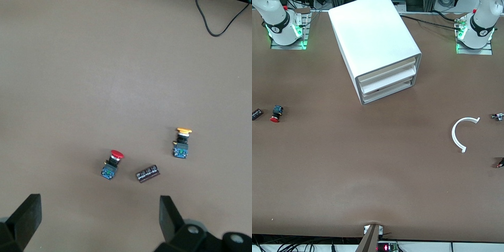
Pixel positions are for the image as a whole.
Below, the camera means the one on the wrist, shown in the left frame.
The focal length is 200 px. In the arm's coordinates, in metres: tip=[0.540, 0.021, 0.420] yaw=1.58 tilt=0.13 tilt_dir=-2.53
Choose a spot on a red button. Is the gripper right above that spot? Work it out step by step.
Red button: pixel (112, 163)
Spot straight below the gripper: (121, 146)
Offset right in the picture ≈ -0.025 m
Offset up in the picture ≈ -0.047 m
Picture right, in the arm's axes = (cos(yaw), sin(yaw)) = (cos(1.58), sin(1.58)) = (-0.009, 1.000)
Picture up, in the arm's axes = (-sin(yaw), cos(yaw)) = (-1.000, -0.009)
Move = offset right * picture right + offset up * picture up = -0.025 * (-0.009, 1.000) + (-0.047) * (-1.000, -0.009) = (0.047, -0.025) m
New position = tip + move = (0.540, 0.021) + (0.047, -0.025) = (0.587, -0.004) m
Length of the move = sqrt(0.047^2 + (-0.025)^2) = 0.053 m
Lined up (within 0.02 m)? 0.053 >= 0.02, so no
